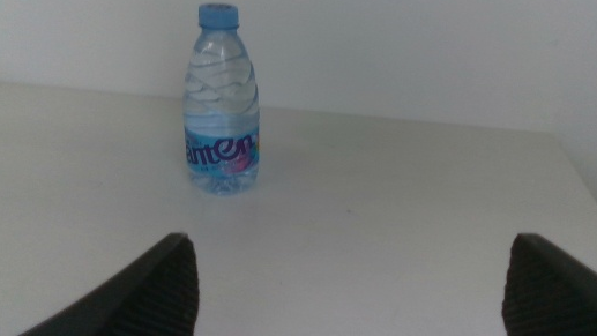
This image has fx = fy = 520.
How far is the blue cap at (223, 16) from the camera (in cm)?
42.7
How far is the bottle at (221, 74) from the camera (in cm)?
46.5
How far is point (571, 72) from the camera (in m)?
0.62
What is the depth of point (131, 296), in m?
0.09
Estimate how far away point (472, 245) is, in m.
0.44
